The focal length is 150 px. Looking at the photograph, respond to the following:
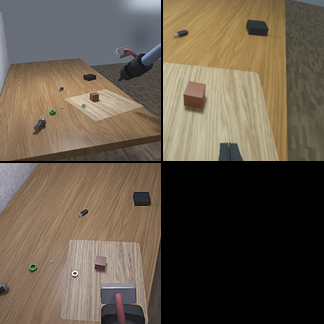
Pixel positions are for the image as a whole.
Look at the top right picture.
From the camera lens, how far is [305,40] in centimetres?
269.6

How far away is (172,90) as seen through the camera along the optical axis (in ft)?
1.008

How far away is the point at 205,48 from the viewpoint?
438 millimetres

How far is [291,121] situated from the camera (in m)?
1.478
